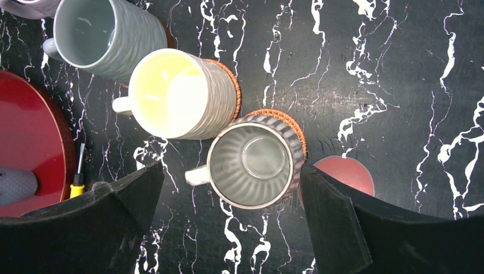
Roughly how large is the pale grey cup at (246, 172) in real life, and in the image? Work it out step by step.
Actual size ≈ 9.7 cm
Edge pixels: (224, 199), (288, 126)
Apparent size = √((288 − 224)² + (199 − 126)²) = 97 px
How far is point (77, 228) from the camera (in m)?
0.072
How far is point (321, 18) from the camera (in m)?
0.295
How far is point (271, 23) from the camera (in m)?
0.310
